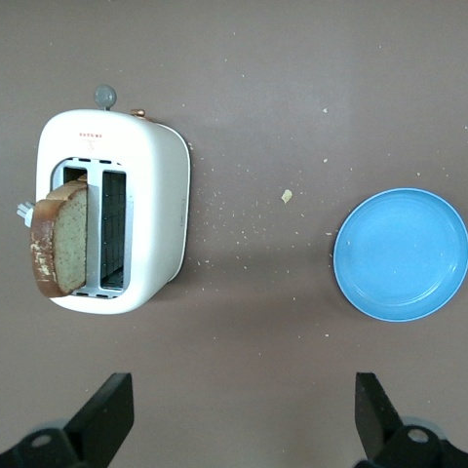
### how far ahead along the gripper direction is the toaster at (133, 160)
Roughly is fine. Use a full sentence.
In the gripper's forward direction, the gap from the tips to the toaster at (133, 160) measures 234 mm.

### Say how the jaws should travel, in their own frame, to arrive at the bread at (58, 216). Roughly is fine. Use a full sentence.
The fingertips will meet the bread at (58, 216) after a gripper-frame move of 181 mm left, 66 mm up and 183 mm forward.

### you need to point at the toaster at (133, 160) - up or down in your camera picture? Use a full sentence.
In the wrist camera frame, the gripper points at the toaster at (133, 160) by going up.

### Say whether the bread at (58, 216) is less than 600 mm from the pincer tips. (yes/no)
yes

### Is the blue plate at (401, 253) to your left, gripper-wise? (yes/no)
no

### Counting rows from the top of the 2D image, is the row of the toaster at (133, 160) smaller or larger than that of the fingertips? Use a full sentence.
The row number is smaller for the toaster at (133, 160).

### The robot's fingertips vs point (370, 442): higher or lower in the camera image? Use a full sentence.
The robot's fingertips are higher in the camera image.

